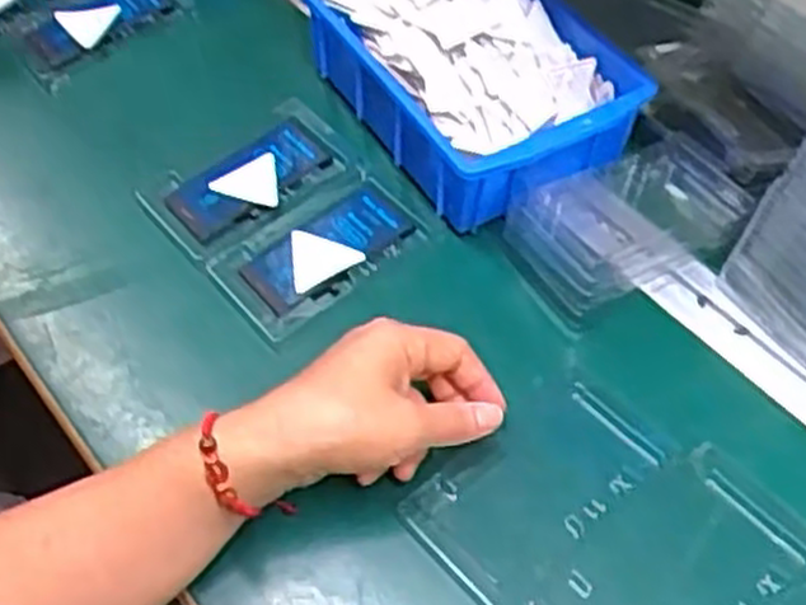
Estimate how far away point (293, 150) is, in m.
0.60
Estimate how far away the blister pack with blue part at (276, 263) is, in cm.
57.7
